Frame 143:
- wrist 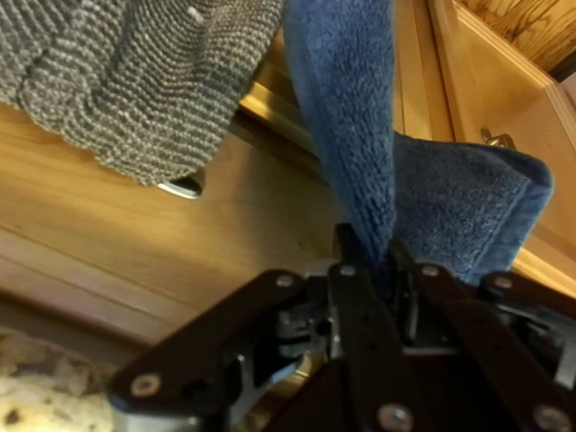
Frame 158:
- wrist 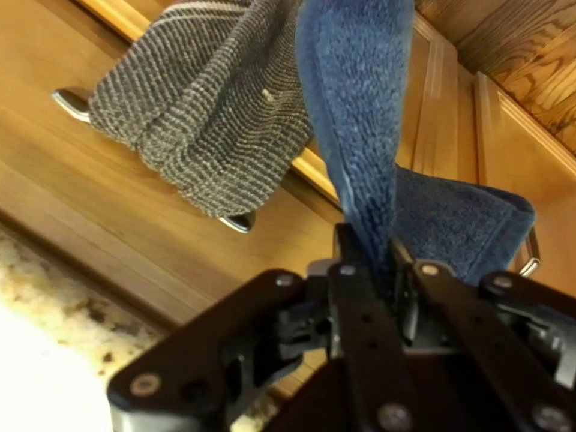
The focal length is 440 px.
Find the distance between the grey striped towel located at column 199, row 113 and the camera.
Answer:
around 224 mm
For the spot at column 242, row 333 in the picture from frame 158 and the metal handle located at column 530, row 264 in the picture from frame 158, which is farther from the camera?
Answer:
the metal handle located at column 530, row 264 in the picture from frame 158
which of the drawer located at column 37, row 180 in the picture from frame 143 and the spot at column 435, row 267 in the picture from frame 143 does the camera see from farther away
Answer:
the drawer located at column 37, row 180 in the picture from frame 143
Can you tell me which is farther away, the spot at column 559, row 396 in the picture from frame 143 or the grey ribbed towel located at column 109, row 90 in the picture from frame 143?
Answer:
the grey ribbed towel located at column 109, row 90 in the picture from frame 143
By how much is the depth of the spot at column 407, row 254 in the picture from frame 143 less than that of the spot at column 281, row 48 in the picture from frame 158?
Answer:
157 mm
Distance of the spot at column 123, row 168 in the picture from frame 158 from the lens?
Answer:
around 229 mm
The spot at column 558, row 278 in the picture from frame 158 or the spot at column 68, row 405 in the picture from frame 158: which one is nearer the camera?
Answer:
the spot at column 68, row 405 in the picture from frame 158
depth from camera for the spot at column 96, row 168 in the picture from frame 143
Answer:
around 178 mm
